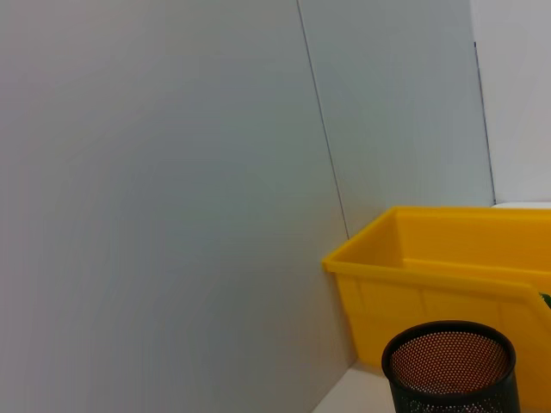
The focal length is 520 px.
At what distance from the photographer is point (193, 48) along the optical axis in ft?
1.191

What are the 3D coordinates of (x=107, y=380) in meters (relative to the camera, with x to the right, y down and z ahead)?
(-0.099, 0.106, 0.323)

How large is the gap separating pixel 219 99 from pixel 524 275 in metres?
0.331

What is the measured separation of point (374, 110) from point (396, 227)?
0.128 meters

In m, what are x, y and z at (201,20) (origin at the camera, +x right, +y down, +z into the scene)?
(-0.047, -0.132, 0.368)

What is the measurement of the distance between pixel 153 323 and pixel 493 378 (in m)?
0.225

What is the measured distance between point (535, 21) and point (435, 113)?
0.197 metres

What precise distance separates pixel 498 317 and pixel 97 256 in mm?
287

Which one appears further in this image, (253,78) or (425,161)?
(425,161)

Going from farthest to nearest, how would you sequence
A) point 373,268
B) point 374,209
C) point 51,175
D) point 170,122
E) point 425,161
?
point 425,161 > point 374,209 > point 373,268 > point 170,122 > point 51,175

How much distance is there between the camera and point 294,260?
17.95 inches

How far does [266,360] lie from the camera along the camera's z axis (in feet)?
1.416

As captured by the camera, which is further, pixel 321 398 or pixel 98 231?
pixel 321 398

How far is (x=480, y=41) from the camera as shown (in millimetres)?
747

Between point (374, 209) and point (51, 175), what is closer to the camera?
point (51, 175)

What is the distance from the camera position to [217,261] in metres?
0.387

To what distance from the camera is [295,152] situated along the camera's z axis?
452mm

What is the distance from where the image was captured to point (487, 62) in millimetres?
753

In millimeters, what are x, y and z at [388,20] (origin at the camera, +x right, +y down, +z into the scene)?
(128, -201, 565)

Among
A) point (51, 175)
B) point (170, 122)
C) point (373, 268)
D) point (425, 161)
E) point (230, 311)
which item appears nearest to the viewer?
point (51, 175)

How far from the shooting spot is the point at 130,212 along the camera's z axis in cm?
33.1

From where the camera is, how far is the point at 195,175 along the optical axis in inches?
14.55

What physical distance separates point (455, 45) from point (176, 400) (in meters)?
0.573
